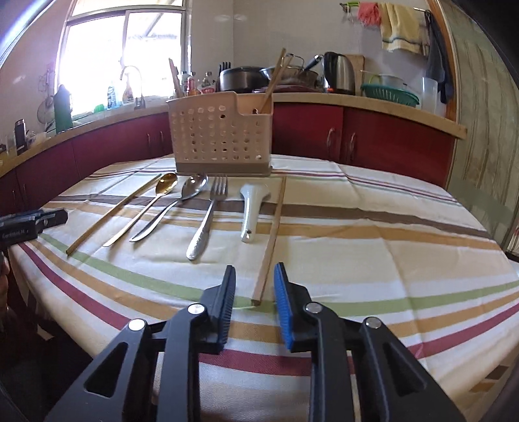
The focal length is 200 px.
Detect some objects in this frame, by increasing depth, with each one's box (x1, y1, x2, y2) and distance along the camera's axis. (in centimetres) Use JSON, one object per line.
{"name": "wooden chopstick", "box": [251, 176, 287, 306], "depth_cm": 12.8}
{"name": "white ceramic spoon", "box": [240, 184, 270, 243], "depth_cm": 23.0}
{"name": "silver fork", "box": [186, 177, 228, 261], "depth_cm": 27.4}
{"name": "silver spoon", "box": [130, 174, 209, 242], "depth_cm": 27.5}
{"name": "gold spoon", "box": [103, 173, 178, 247], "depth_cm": 28.6}
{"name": "wooden chopstick", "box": [258, 56, 292, 114], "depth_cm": 29.2}
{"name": "beige plastic basket", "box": [167, 92, 273, 176], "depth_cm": 30.4}
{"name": "electric kettle", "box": [322, 52, 355, 95], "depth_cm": 60.1}
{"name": "teal plastic basket", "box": [361, 84, 419, 107], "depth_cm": 61.1}
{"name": "black cooking pot", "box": [219, 67, 269, 93], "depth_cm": 96.1}

